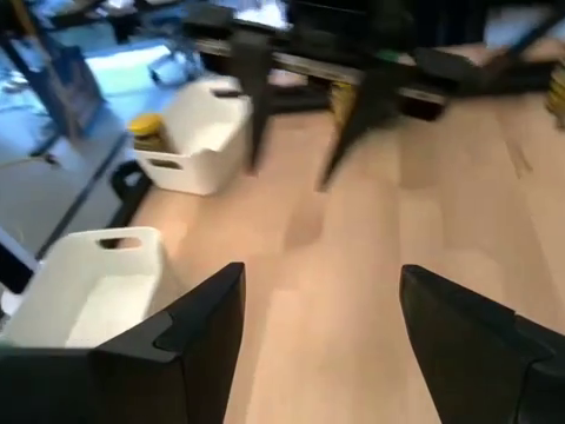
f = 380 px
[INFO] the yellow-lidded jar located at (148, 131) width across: 4.4 cm
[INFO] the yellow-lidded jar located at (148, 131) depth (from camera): 53.1 cm
